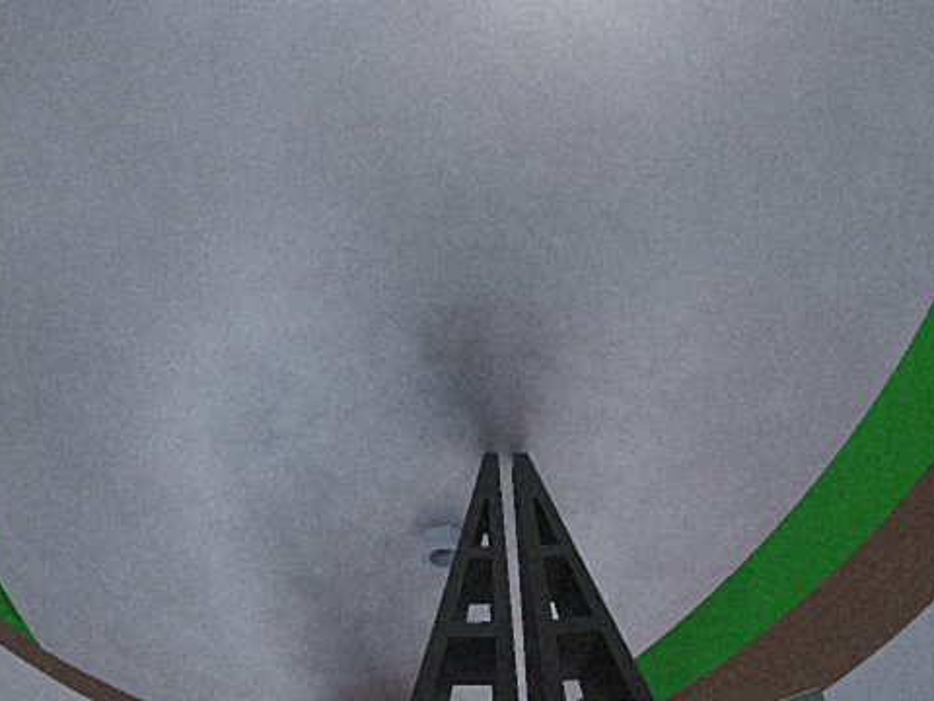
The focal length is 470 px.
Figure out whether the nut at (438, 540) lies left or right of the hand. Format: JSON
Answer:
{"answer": "left"}
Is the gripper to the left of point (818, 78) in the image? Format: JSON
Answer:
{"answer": true}
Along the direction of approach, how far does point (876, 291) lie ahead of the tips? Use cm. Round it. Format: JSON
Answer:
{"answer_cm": 1}
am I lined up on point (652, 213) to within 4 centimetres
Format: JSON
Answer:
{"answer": false}
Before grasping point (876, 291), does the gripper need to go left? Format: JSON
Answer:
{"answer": false}
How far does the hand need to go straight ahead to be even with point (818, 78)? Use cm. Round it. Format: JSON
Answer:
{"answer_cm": 1}
